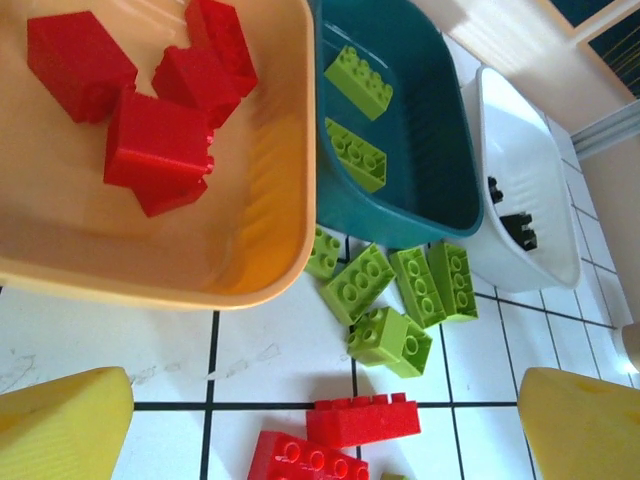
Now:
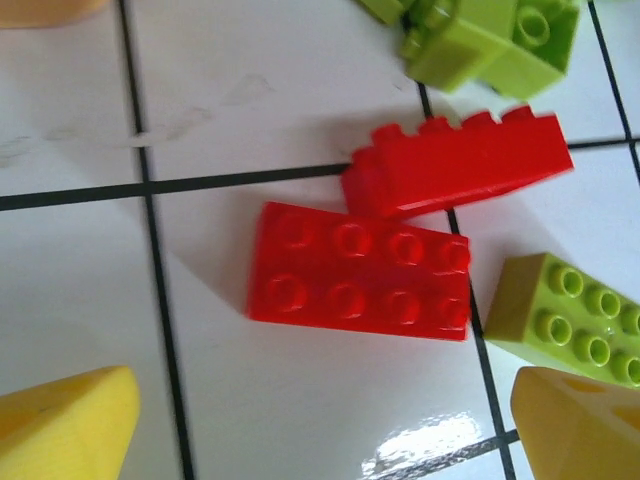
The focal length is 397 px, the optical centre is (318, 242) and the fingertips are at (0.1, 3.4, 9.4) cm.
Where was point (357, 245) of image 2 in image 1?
[318, 464]
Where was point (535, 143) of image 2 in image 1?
[405, 417]
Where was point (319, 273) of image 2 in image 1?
[298, 478]
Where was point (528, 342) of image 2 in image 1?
out of view
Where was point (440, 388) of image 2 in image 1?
out of view
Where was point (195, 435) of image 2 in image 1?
out of view
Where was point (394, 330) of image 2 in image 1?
out of view
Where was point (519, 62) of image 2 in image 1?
[403, 366]
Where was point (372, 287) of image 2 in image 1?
out of view
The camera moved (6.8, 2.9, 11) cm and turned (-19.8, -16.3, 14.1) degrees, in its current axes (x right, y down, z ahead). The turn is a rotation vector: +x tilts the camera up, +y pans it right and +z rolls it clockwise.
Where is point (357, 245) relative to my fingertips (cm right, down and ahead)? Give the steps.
Match in image 1: (318, 464)
Lens distortion: small
Without the rotation = (318, 464) rotated by (19.8, 16.3, -14.1) degrees = (463, 296)
Shift in x = 463 - 357 = 106 px
Pixels from centre = 463 - 318 = 145 px
Depth = (focal length × move right - pixels from centre × move ahead) / shift = (397 × 6.8 - 145 × 11) / 106 = (2699.6 - 1595) / 106 = 1104.6 / 106 = 10.4 cm
Right of the camera = (x - centre x) × depth / focal length = (357 - 318) × 10.4 / 397 = 1.0 cm
Down from the camera = (y - centre y) × depth / focal length = (245 - 242) × 10.4 / 397 = 0.1 cm
Offset = (right, down, depth) - fingertips = (1.0, 0.1, 10.4) - (0.1, 3.4, 9.4) = (0.9, -3.3, 1.0) cm
Would the fingertips close on that exact spot? no
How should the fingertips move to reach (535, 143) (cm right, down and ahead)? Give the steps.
Match in image 1: (405, 417)
Lens distortion: small
Without the rotation = (405, 417) rotated by (19.8, 16.3, -14.1) degrees = (549, 240)
Shift in y = 240 - 143 = 97 px
Pixels from centre = 240 - 242 = -2 px
Depth = (focal length × move down - pixels from centre × move ahead) / shift = (397 × 2.9 - (-2) × 11) / 97 = (1151.3 - (-22)) / 97 = 1173.3 / 97 = 12.1 cm
Right of the camera = (x - centre x) × depth / focal length = (535 - 318) × 12.1 / 397 = 6.6 cm
Down from the camera = (y - centre y) × depth / focal length = (143 - 242) × 12.1 / 397 = -3.0 cm
Offset = (right, down, depth) - fingertips = (6.6, -3.0, 12.1) - (0.1, 3.4, 9.4) = (6.5, -6.4, 2.7) cm
Would the fingertips close on that exact spot? no
